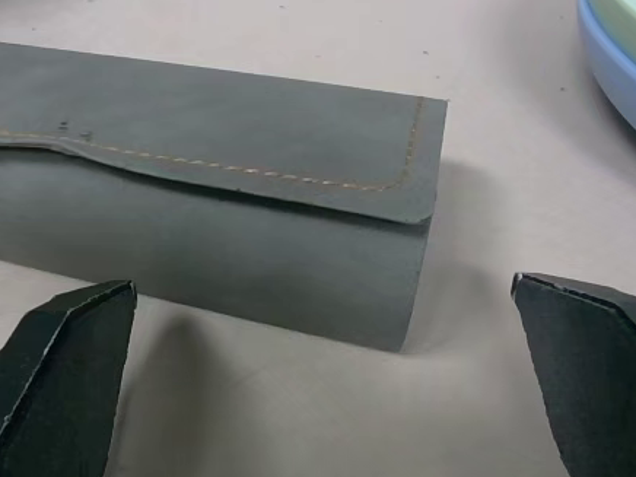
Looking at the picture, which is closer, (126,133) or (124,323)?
(124,323)

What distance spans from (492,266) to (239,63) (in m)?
0.103

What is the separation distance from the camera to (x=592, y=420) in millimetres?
81

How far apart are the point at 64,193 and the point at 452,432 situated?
3.31 inches

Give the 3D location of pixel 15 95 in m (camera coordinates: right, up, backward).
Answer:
(-0.069, 0.033, -0.124)

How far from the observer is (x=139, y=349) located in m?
0.108

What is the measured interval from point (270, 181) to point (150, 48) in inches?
4.22

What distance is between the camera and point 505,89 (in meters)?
0.180

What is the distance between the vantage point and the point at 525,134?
0.164 metres

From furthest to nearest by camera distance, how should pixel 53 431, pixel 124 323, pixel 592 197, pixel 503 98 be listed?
pixel 503 98 > pixel 592 197 > pixel 124 323 > pixel 53 431

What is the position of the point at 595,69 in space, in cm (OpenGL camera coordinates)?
(7.6, 4.7, -16.6)

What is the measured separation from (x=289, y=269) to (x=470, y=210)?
0.182ft

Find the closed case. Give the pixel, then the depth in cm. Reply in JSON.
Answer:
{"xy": [120, 178], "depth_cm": 10.7}

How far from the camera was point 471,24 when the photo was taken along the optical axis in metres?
0.211

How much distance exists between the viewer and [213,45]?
0.189 meters

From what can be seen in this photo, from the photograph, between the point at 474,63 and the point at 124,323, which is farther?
the point at 474,63

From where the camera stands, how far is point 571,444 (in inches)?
3.43

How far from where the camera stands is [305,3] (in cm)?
21.2
